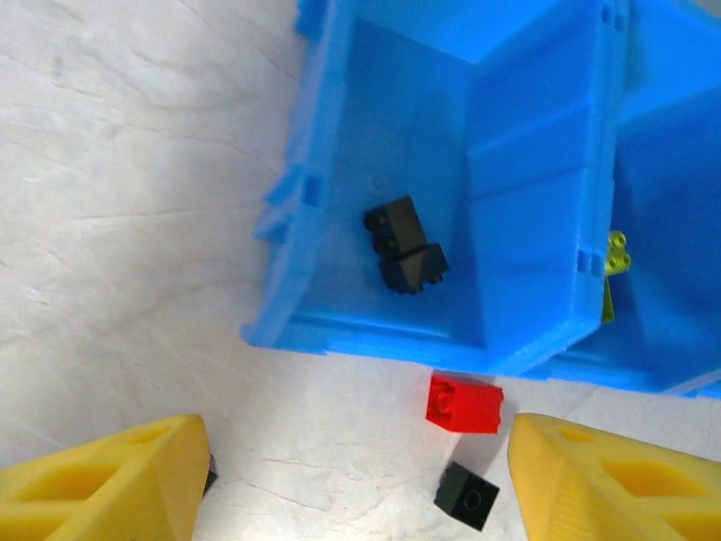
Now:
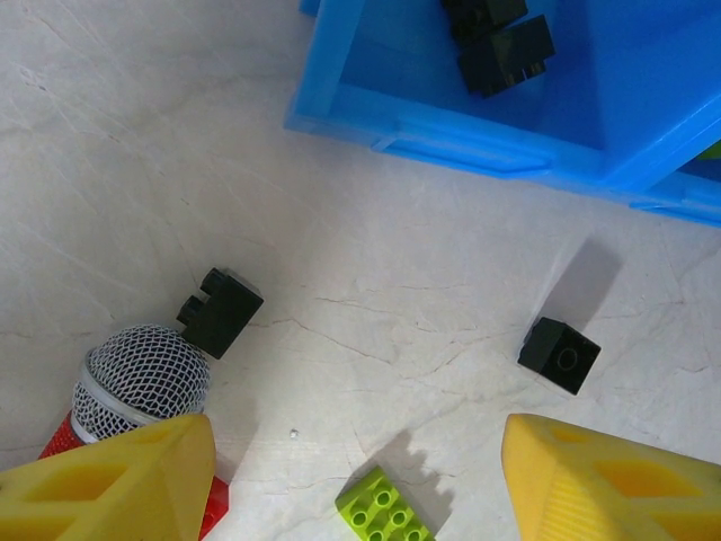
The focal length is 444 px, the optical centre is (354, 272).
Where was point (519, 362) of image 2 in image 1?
[435, 502]
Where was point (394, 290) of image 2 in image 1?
[329, 447]
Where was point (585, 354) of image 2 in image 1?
[487, 495]
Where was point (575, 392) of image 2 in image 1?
[480, 529]
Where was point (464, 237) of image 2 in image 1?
[386, 398]
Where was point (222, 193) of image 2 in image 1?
[186, 377]
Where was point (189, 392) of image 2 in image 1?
out of view
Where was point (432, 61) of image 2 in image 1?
[358, 264]
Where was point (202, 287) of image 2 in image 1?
hidden
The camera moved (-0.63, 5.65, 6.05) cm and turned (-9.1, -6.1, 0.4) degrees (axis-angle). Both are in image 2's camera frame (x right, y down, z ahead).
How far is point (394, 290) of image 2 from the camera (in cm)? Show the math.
Same point in image 1: (329, 447)
Lens distortion: small
Corrected for the turn = (329, 447) rotated by (9.1, 6.1, -0.4) degrees = (377, 370)
Disparity in y = 370 - 290 = 80 px
Pixels from centre = 370 - 272 = 98 px
Depth = (focal length * move down - pixels from centre * move ahead) / disparity = (444 * 5.65 - 98 * 6.05) / 80 = (2508.6 - 592.9) / 80 = 1915.7 / 80 = 23.9 cm
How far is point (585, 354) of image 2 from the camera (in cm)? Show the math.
Same point in image 1: (487, 495)
Lens distortion: small
Corrected for the turn = (487, 495) rotated by (9.1, 6.1, -0.4) degrees = (531, 418)
Disparity in y = 418 - 354 = 64 px
Pixels from centre = 418 - 272 = 146 px
Depth = (focal length * move down - pixels from centre * move ahead) / disparity = (444 * 5.65 - 146 * 6.05) / 64 = (2508.6 - 883.3) / 64 = 1625.3 / 64 = 25.4 cm
